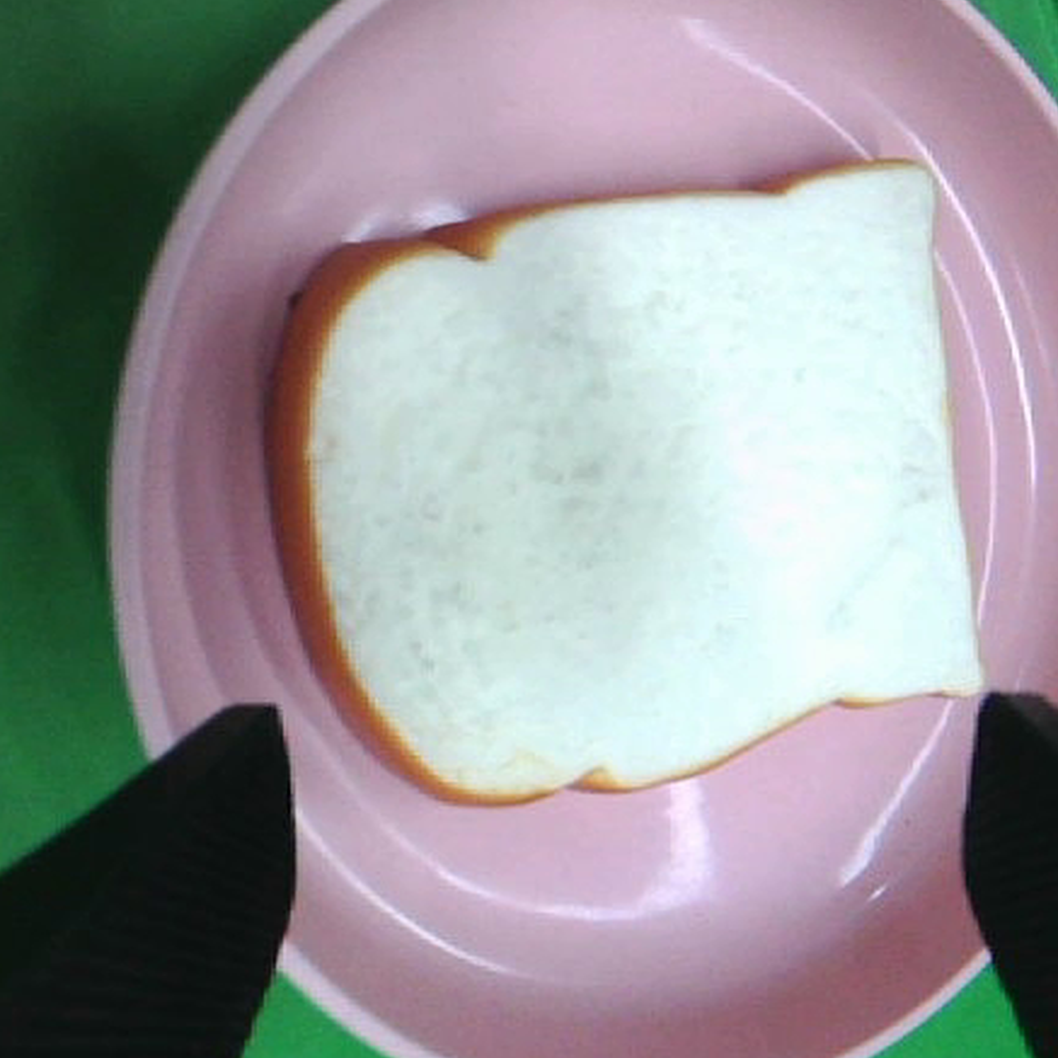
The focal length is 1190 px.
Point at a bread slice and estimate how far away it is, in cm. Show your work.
Position in the image: (633, 478)
Endpoints: (589, 204), (667, 778)
Size in the image = sqrt((667 - 589)^2 + (778 - 204)^2) = 579 px
Physical size: about 9.9 cm
Depth = focal length * physical size / size in the image = 1190 * 9.9 / 579 = 20.3 cm
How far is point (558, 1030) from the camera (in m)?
0.202
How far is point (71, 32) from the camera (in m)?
0.178
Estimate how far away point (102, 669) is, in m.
0.184
